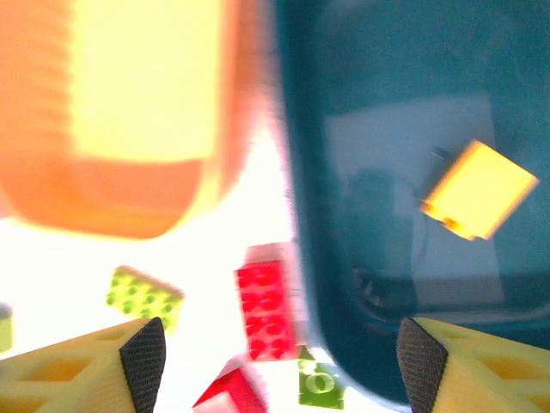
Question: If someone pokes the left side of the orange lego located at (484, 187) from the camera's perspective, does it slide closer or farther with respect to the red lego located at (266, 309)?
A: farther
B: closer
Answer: A

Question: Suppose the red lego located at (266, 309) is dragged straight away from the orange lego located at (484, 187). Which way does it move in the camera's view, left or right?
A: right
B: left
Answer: B

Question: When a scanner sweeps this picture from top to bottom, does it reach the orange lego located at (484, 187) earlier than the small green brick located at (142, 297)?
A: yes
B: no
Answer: A

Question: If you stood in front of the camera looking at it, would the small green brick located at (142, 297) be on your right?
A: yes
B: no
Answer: A

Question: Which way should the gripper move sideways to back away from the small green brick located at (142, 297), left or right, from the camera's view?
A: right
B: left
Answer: A

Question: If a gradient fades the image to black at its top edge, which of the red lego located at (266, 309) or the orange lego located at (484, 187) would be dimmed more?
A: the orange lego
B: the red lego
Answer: A

